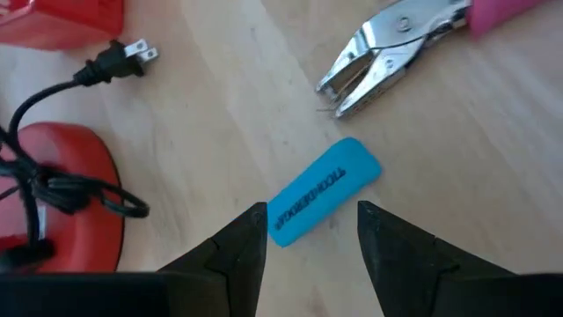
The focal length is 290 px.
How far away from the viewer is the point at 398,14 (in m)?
0.108

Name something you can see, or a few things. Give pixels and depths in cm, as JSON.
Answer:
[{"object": "blue block", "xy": [321, 190], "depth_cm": 12.6}]

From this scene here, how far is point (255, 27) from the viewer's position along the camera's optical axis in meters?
0.148

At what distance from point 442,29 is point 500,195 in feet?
0.218

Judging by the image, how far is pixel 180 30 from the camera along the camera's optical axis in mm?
171

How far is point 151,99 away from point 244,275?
0.149 meters

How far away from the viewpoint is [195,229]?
6.58 inches

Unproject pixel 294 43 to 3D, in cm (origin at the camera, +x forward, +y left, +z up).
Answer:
(13.9, -0.5, 5.8)

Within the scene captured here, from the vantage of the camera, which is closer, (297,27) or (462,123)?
(462,123)

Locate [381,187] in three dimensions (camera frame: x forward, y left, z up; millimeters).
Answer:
(123, -42, -11)

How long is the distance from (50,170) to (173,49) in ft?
0.333

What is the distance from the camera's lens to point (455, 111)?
4.34 inches

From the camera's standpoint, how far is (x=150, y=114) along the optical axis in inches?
7.15

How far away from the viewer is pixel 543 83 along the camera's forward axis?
99mm

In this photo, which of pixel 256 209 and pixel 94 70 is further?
pixel 94 70

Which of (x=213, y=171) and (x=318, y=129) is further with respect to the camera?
(x=213, y=171)

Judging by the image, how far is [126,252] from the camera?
19.5 centimetres

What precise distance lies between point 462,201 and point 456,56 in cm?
5.6
